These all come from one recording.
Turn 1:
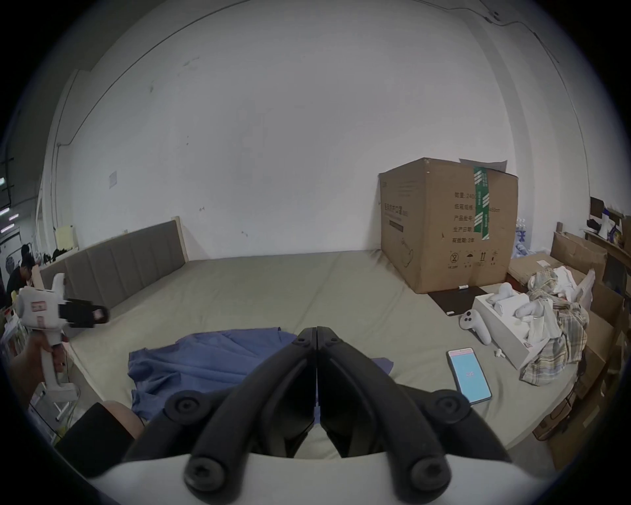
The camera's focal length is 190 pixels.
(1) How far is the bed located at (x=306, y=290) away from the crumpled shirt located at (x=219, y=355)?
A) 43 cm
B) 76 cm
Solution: A) 43 cm
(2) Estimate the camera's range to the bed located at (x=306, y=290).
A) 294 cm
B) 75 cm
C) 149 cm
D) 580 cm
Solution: B) 75 cm
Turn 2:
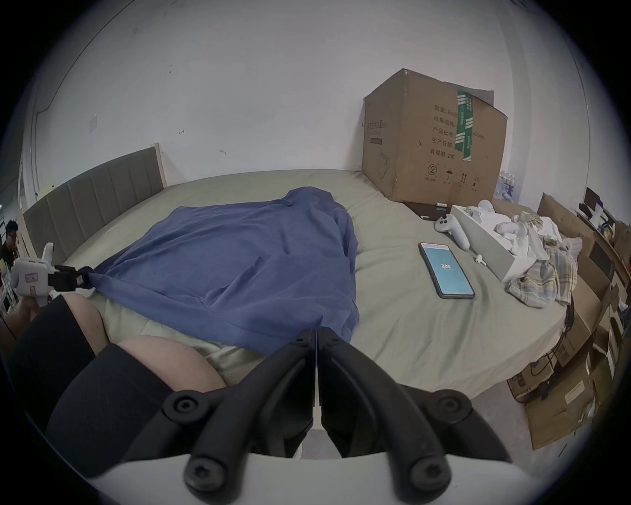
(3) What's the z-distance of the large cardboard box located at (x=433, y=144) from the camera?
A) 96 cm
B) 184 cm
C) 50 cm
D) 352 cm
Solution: C) 50 cm
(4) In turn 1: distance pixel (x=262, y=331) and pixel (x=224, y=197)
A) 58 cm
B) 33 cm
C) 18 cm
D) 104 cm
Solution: D) 104 cm
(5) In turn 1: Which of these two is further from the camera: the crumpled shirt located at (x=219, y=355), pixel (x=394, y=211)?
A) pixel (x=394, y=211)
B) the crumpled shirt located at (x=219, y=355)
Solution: A) pixel (x=394, y=211)
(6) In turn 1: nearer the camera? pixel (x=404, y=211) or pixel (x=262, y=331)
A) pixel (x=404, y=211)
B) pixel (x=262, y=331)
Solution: B) pixel (x=262, y=331)
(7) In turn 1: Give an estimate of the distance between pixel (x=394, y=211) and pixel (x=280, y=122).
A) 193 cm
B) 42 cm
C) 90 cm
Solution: C) 90 cm
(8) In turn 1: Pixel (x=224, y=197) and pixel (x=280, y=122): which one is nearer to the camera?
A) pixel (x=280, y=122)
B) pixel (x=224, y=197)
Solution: A) pixel (x=280, y=122)
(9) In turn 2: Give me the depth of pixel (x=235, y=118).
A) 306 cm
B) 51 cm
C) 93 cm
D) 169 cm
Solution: C) 93 cm
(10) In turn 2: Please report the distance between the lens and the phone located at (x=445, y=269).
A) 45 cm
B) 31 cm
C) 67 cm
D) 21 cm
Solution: B) 31 cm
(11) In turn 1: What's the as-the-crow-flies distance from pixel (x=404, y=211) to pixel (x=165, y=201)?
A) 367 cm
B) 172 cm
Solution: B) 172 cm
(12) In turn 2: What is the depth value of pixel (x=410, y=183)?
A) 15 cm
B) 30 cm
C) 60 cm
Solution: C) 60 cm
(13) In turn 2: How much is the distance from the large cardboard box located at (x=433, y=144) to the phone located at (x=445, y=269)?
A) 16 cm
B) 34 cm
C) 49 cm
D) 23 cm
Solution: C) 49 cm
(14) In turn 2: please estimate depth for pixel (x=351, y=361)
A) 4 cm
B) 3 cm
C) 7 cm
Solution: C) 7 cm
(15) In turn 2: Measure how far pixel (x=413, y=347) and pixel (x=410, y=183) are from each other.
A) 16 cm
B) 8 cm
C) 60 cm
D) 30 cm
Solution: C) 60 cm
